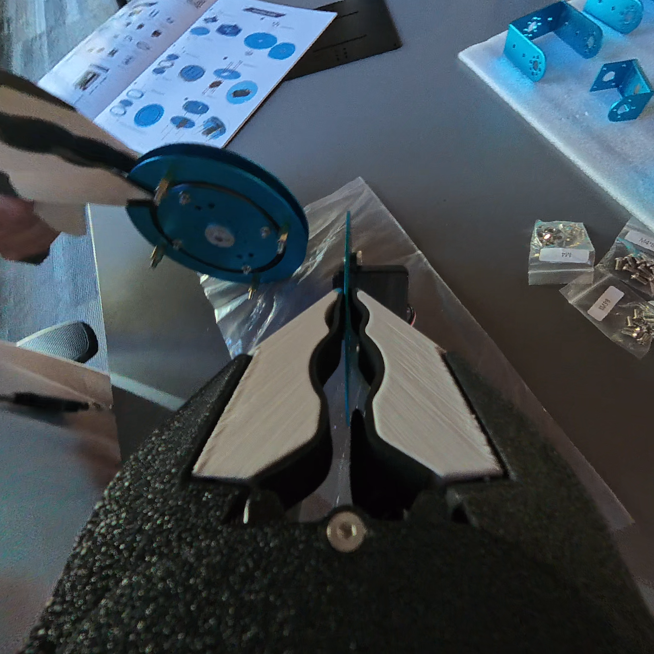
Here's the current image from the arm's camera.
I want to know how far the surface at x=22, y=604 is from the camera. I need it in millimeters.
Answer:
207 millimeters
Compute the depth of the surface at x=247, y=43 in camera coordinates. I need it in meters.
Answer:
0.429 meters
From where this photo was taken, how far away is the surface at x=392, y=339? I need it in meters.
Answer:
0.099 meters
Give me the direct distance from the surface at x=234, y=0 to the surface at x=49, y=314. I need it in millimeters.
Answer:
1413 millimeters
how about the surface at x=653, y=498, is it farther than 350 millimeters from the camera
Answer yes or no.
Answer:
no
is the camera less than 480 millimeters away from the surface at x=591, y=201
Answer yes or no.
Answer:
yes
